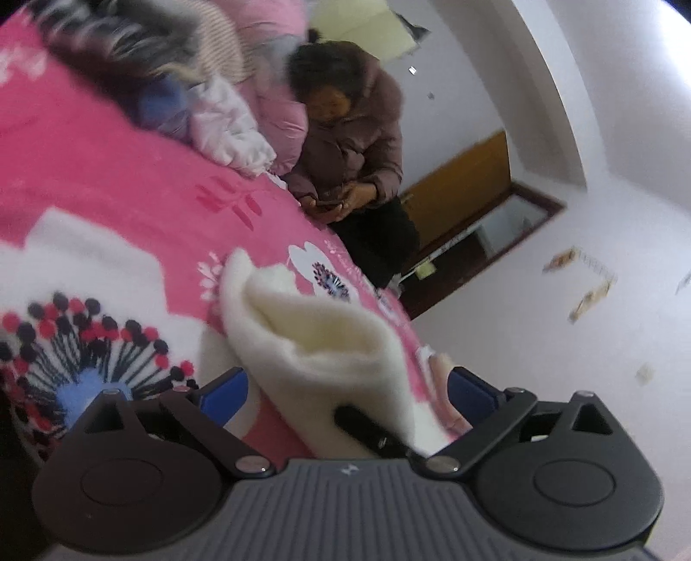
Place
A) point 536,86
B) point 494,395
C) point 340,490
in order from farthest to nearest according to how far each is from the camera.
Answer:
point 536,86
point 494,395
point 340,490

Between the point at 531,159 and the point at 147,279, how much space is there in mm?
3510

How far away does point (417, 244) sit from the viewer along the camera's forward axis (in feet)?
3.684

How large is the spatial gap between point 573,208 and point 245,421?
2808mm

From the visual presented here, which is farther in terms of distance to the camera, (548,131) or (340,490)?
(548,131)

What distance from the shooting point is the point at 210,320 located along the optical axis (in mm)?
237

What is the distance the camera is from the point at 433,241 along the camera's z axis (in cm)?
306.8

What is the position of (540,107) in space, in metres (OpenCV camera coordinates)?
(1.645, -1.613, 2.024)

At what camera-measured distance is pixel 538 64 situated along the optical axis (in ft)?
5.204

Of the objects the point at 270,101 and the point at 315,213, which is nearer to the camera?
the point at 270,101

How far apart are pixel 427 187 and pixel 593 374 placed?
1.860 m

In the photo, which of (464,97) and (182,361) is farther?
(464,97)

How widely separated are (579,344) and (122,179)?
201.4 cm

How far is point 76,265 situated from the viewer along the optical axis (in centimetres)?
13.7

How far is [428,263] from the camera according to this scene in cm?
374.0

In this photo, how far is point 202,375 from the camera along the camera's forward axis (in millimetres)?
195

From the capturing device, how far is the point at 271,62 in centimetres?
60.1

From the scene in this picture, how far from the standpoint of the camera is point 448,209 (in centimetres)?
277.3

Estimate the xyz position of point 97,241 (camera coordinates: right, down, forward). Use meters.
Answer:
(-0.160, -0.035, 0.159)

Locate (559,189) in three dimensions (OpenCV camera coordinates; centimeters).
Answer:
(190.8, -96.2, 232.4)

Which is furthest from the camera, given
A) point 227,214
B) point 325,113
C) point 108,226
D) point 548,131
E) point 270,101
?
point 548,131

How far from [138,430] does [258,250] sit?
1.246ft

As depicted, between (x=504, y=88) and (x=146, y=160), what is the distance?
126.17 inches
